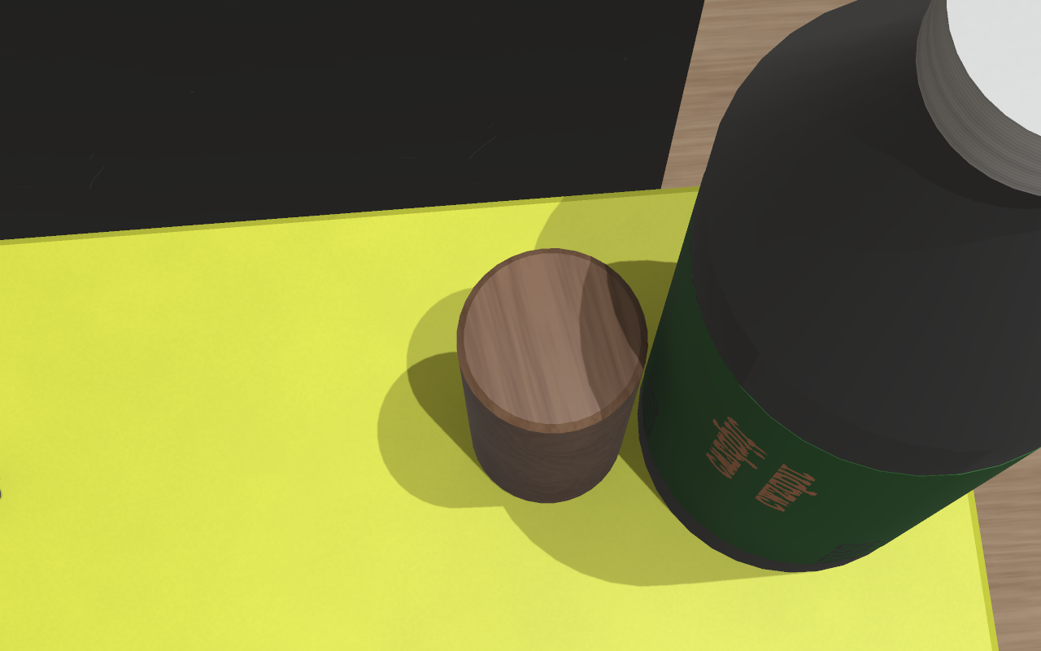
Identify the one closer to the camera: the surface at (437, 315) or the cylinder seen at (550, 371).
the cylinder seen at (550, 371)
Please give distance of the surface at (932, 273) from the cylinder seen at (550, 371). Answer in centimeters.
9.5 cm
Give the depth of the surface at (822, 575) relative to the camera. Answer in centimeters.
33.5 cm
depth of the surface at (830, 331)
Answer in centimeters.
19.9 cm
